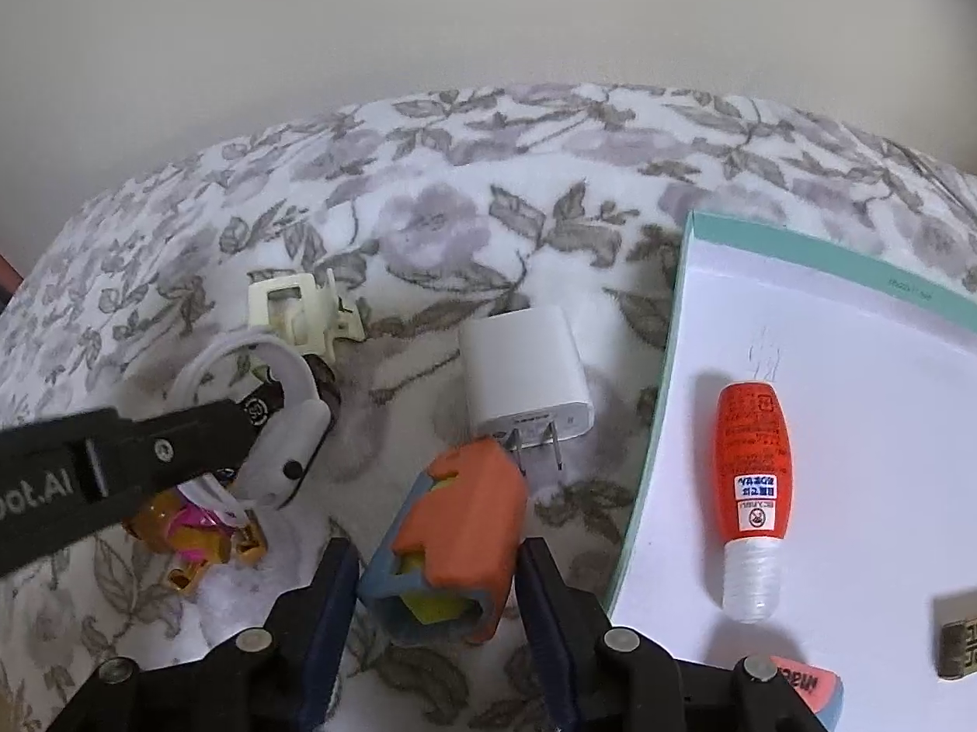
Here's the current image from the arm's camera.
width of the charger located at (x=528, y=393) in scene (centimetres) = 4.0
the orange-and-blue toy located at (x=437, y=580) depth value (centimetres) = 9.9
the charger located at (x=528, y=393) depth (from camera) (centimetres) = 15.4
